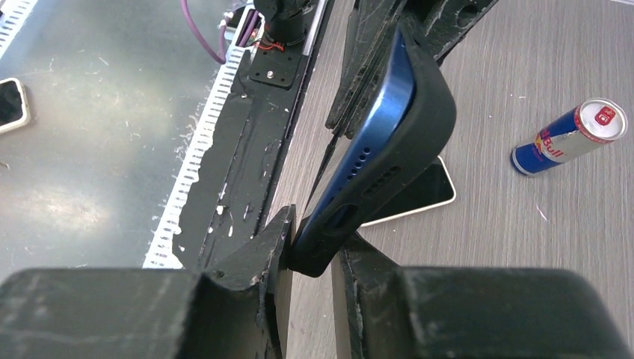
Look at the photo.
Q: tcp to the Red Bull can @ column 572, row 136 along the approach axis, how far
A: The gripper's remaining advance to be level with the Red Bull can @ column 572, row 136 is 19.0cm.
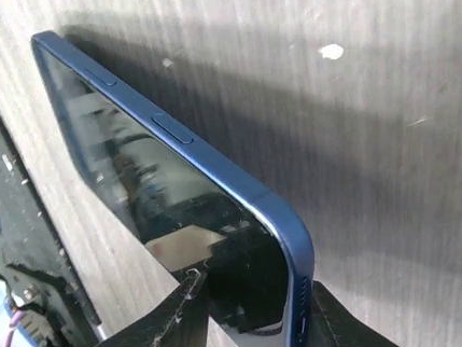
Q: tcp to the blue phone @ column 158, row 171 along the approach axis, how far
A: The gripper's remaining advance to be level with the blue phone @ column 158, row 171 is 2.5cm.
